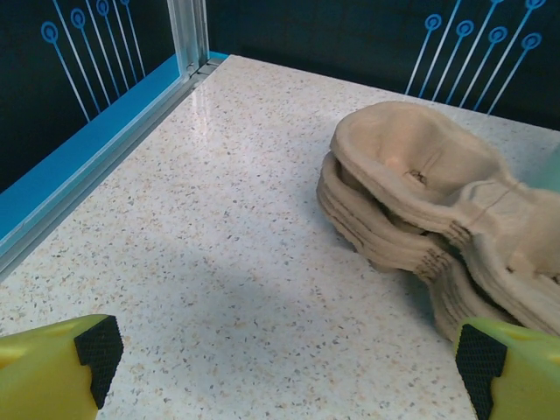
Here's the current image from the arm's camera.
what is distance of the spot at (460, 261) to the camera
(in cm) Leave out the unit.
19.3

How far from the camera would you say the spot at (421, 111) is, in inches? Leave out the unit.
10.1

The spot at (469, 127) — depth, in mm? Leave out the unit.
414

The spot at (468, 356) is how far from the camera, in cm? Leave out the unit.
8.7

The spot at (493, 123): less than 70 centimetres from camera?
Yep

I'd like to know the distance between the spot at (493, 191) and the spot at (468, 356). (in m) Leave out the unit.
0.147

